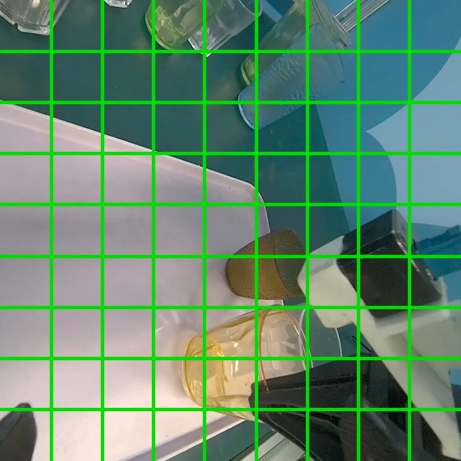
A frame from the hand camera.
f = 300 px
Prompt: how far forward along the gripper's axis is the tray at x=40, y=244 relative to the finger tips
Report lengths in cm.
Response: Approximately 14.5 cm

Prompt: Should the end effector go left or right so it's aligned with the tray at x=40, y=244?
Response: Left

